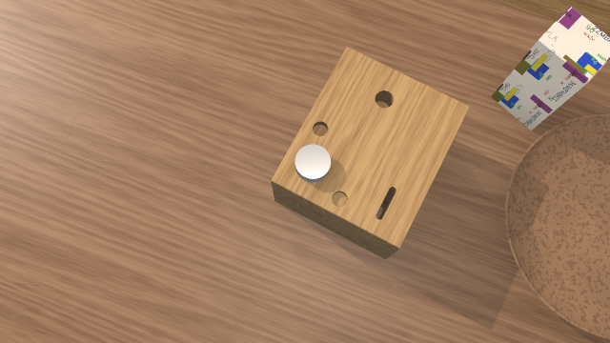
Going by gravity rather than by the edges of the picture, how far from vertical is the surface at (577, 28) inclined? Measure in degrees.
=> 90
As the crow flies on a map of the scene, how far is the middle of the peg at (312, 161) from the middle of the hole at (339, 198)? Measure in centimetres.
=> 2.9
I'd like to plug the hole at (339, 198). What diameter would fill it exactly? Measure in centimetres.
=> 1.1
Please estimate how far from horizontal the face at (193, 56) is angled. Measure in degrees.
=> 0
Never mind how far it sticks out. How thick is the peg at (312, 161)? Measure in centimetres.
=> 2.4
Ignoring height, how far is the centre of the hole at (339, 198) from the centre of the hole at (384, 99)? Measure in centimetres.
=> 7.8
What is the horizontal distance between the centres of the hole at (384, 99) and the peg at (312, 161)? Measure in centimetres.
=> 6.9
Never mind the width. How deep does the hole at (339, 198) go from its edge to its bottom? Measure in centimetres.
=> 0.4
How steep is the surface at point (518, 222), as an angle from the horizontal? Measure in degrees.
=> 21
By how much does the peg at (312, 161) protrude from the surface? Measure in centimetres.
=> 1.0
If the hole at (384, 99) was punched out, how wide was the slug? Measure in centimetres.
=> 1.3
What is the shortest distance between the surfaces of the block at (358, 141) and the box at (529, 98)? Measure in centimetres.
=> 5.0
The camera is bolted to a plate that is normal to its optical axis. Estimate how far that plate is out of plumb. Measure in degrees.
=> 75
